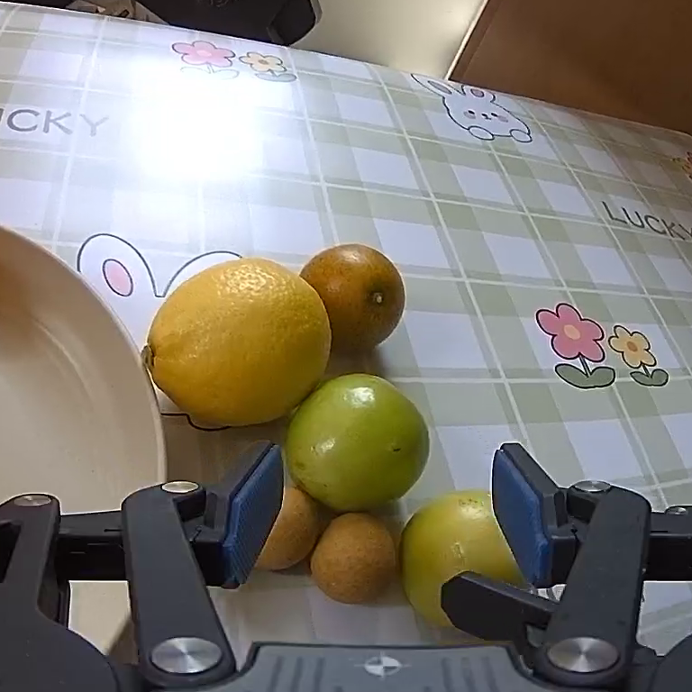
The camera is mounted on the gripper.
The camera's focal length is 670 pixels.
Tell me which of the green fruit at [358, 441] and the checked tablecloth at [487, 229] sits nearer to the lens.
the green fruit

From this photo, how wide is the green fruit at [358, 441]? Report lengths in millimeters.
44 mm

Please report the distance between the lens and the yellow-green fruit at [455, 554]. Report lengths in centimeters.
18.9 cm

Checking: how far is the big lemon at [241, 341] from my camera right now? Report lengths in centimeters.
20.1 cm

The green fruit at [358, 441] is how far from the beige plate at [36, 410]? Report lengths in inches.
4.2 in

